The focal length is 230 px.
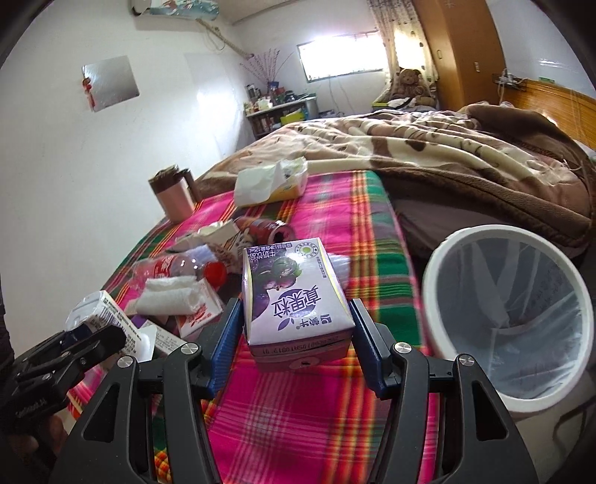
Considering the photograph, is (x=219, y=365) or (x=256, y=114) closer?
(x=219, y=365)

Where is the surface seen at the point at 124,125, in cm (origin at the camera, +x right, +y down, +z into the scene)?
(-106.0, -77.5, 101.1)

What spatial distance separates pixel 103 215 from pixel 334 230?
1317mm

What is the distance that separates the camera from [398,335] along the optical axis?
0.170m

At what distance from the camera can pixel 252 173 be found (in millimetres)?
441

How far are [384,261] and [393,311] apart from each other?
68 millimetres

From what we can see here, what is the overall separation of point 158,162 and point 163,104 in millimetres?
475

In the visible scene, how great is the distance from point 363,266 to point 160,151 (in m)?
1.618

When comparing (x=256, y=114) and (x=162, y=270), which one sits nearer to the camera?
(x=162, y=270)

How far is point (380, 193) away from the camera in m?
0.368

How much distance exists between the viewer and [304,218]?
35.9 cm

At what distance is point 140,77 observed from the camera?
3.311ft

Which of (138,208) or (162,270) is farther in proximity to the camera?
(138,208)

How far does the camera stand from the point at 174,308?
205 mm

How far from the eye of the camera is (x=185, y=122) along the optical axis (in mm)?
1487

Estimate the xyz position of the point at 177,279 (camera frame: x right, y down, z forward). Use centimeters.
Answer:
(-11.9, 3.4, 21.8)

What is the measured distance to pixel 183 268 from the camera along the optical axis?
0.863ft

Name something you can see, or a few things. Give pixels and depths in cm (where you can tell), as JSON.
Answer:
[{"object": "plastic bottle", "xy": [168, 266], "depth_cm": 25.7}, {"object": "white rolled towel", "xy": [168, 300], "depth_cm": 20.9}, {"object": "can", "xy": [268, 231], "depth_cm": 26.6}, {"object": "white trash bin", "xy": [510, 320]}, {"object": "purple milk carton", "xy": [294, 298], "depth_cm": 11.0}, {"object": "brown blanket", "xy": [447, 156], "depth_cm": 51.0}]
